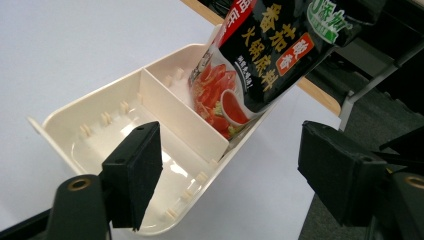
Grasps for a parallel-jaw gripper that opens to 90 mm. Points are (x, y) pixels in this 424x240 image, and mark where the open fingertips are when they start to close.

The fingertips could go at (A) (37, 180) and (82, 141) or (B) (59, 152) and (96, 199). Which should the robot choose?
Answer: A

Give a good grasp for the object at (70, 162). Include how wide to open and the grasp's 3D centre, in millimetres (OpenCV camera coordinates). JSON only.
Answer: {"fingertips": [[43, 171], [78, 149]], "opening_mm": 26, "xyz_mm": [-112, 30, 161]}

